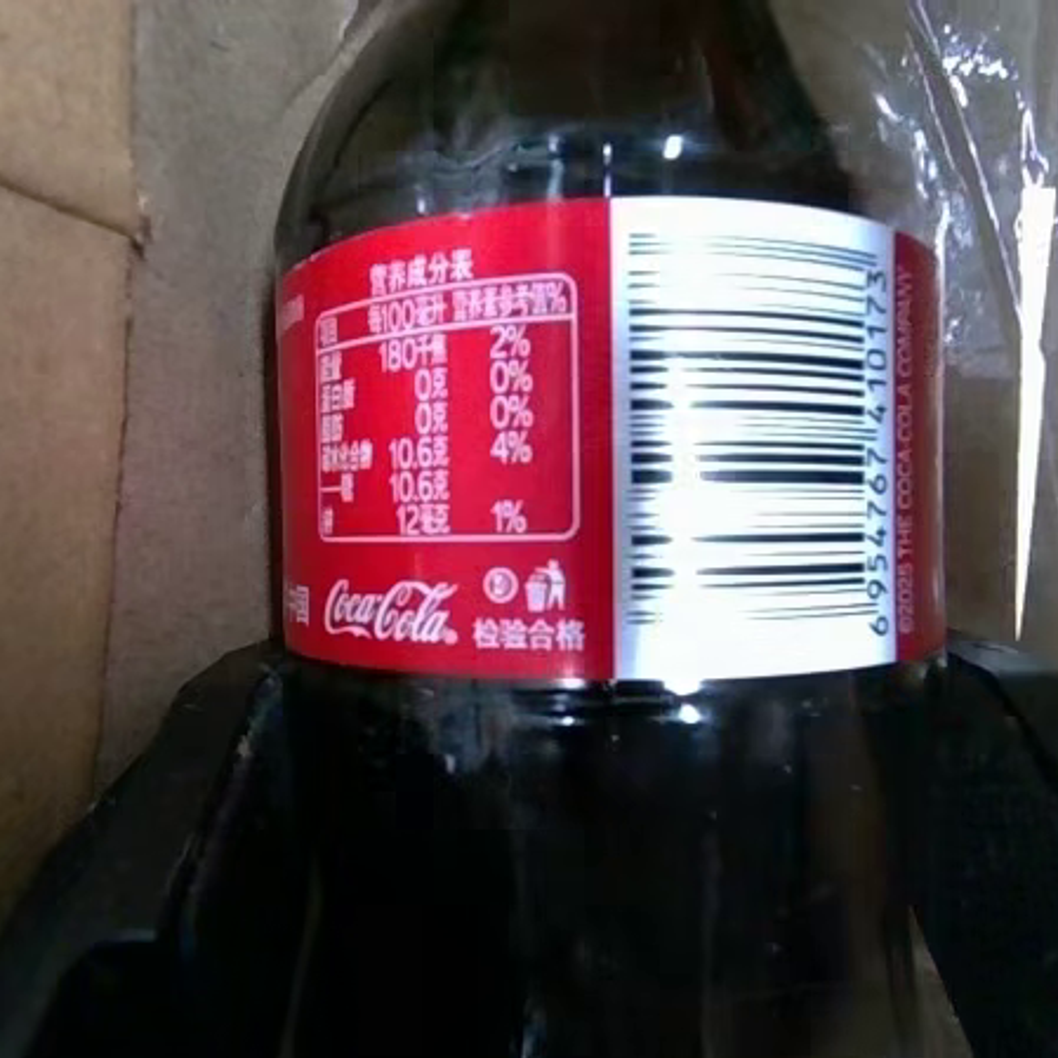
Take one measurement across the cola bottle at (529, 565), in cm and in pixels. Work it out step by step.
True span ≈ 5.3 cm
Opposite edges: (283, 565), (939, 565)
Span in the image = 939 − 283 = 656 px
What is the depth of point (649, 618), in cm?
6.3
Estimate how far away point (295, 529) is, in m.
0.077
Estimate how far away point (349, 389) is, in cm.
6.9
